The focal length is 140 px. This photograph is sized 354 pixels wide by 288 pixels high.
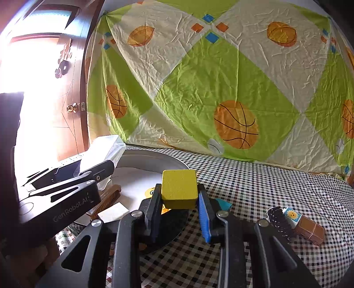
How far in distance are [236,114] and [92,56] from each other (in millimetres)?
781

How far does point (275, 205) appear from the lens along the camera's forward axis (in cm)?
22.8

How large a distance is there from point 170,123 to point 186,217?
0.38 metres

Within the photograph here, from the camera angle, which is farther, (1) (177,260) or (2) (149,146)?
(2) (149,146)

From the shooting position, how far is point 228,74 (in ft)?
1.18

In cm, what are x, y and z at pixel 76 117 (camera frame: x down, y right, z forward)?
(-21.6, -62.8, 64.7)

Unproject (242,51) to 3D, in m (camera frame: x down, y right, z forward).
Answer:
(-0.326, 0.208, 0.312)

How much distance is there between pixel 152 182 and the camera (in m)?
0.32

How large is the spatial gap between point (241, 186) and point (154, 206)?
0.29 m

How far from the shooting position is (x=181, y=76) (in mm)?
415

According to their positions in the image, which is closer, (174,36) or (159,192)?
(159,192)

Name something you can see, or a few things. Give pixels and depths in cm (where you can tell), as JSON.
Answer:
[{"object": "yellow block", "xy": [179, 188], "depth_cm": 10.7}, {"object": "brown block", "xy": [310, 232]}, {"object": "clear box", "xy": [104, 150]}, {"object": "small sun-printed box", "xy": [292, 216]}]

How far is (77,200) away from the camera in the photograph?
7.2 cm

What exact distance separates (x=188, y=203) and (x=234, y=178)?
28.9cm

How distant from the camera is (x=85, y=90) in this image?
60.0cm

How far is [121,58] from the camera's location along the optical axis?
48.2 centimetres

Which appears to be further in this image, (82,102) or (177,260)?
(82,102)

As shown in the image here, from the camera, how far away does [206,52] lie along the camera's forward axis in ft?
1.17
